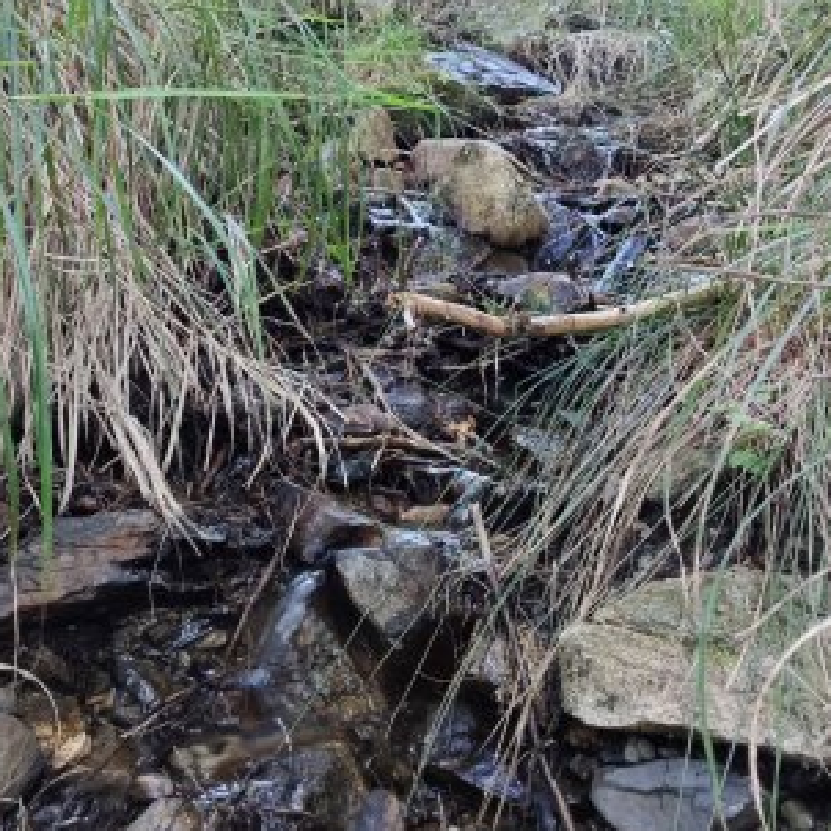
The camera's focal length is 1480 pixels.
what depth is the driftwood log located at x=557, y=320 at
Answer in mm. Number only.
2543
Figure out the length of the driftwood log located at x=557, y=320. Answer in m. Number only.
0.607
